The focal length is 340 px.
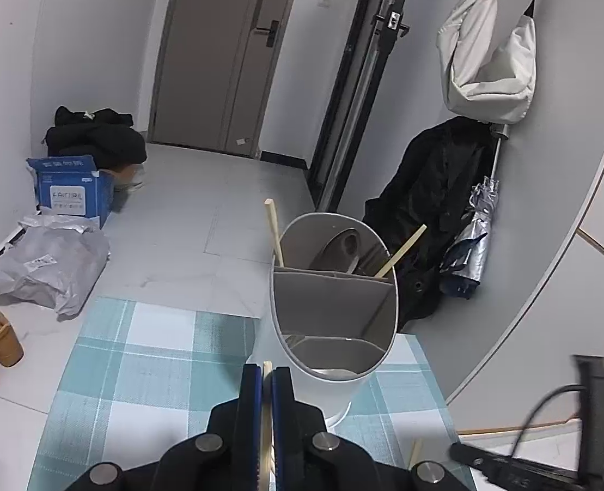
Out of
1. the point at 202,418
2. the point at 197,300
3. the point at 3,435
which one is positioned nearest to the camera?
the point at 202,418

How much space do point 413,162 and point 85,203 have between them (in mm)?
1142

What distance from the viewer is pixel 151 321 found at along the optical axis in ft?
1.15

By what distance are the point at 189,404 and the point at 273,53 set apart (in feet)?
7.92

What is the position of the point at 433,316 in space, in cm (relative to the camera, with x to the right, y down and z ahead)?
(29.6, 14.8, 69.8)

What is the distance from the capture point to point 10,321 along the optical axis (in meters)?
0.68

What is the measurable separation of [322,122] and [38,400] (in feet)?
7.88

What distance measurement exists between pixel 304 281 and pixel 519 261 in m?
0.43

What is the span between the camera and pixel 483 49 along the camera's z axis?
1.516ft

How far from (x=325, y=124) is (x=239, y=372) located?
2.10 metres

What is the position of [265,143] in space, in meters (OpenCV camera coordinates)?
(-0.262, -0.786, 2.490)

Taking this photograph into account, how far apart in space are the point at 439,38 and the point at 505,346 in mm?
542

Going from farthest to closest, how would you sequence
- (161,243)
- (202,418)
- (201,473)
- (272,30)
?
(272,30), (161,243), (202,418), (201,473)

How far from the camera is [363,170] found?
4.175 feet

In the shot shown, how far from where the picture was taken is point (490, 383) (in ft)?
1.82

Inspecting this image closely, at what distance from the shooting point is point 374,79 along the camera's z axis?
937 mm

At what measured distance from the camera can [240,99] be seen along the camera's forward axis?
2.29m

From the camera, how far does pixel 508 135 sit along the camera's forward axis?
53.4 centimetres

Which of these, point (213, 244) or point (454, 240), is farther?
point (213, 244)

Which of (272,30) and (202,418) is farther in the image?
(272,30)

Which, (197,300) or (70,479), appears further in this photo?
(197,300)

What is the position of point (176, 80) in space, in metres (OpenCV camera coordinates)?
(-0.870, -1.254, 2.149)

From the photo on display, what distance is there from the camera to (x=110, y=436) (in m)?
0.22
